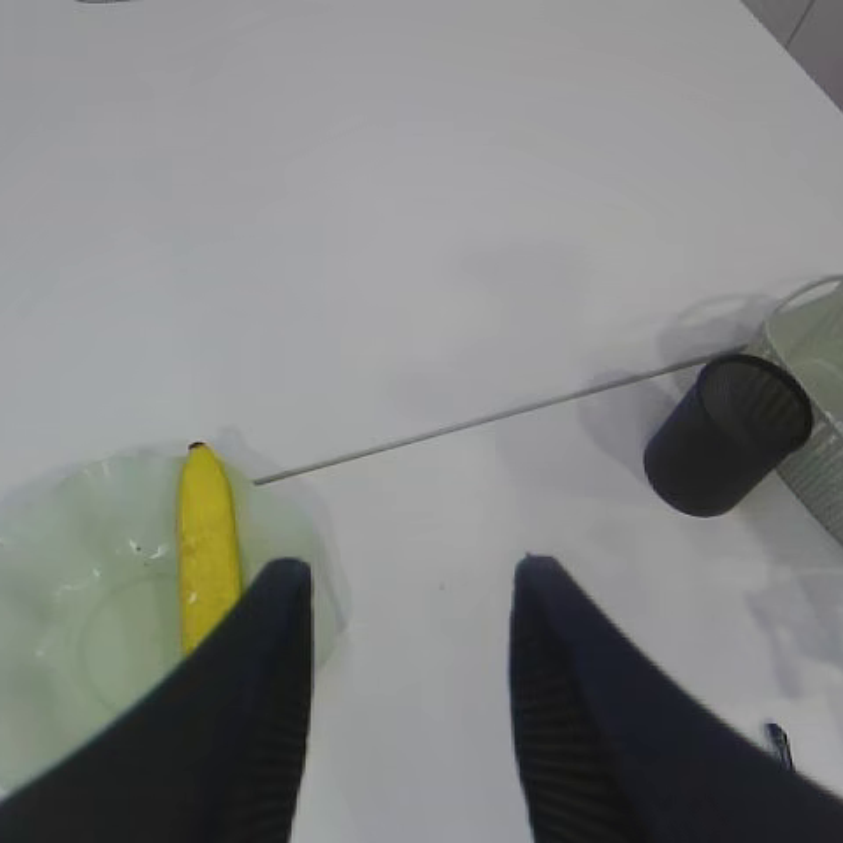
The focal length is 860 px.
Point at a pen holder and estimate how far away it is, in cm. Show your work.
Pixel: (722, 461)
Endpoints: (661, 498), (788, 371)
Span in pixels = sqrt((788 - 661)^2 + (498 - 371)^2) = 180 px
True span: about 13.0 cm
Depth = focal length * true span / span in pixels = 860 * 13.0 / 180 = 62.1 cm
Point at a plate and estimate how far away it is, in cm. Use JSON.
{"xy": [48, 652], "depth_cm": 53.3}
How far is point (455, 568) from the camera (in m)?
0.612
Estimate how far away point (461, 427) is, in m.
0.679
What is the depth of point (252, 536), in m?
0.571
